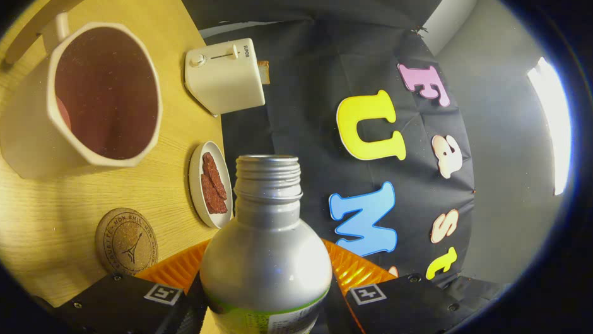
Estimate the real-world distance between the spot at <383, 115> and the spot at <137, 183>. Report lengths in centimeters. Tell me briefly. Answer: Estimated: 85.5 centimetres.
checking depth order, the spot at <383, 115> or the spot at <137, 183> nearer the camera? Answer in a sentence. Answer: Pretty sure it's the spot at <137, 183>.
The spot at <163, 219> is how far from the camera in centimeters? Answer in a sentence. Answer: Its depth is about 20.4 centimetres.
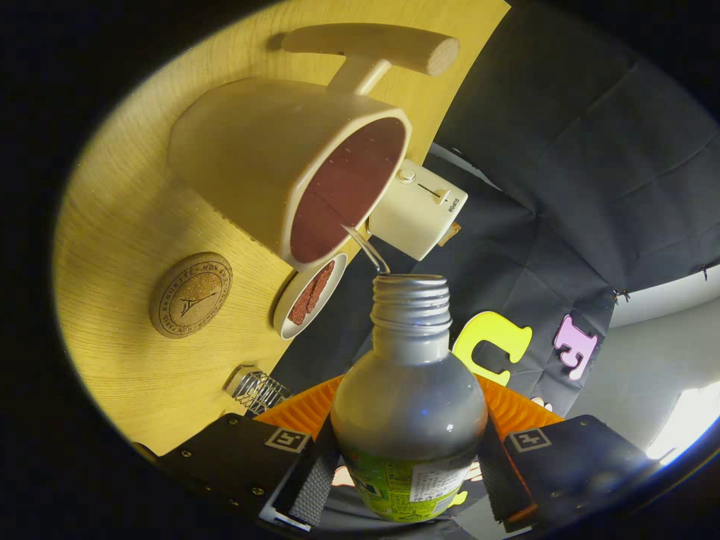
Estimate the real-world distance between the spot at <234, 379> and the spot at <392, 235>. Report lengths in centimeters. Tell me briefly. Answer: Estimated: 42.9 centimetres.
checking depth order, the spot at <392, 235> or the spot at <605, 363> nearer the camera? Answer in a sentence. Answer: Pretty sure it's the spot at <392, 235>.
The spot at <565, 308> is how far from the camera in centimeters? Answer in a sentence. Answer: Its depth is about 77.2 centimetres.
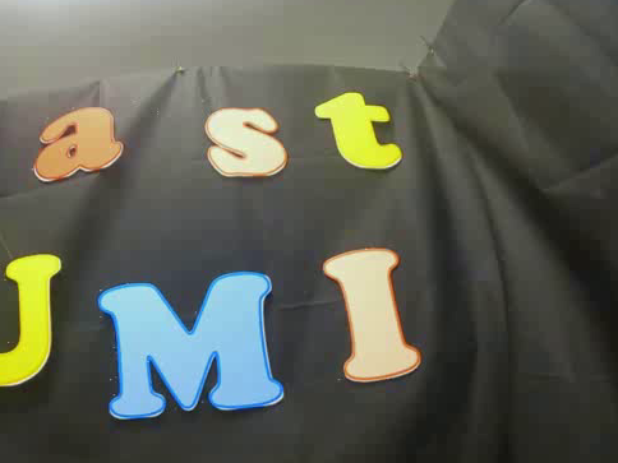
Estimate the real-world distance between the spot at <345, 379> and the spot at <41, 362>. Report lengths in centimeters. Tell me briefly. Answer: Estimated: 59.5 centimetres.
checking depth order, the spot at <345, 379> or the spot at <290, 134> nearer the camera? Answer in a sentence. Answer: Pretty sure it's the spot at <345, 379>.
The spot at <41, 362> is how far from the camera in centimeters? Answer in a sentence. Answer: Its depth is about 63.2 centimetres.
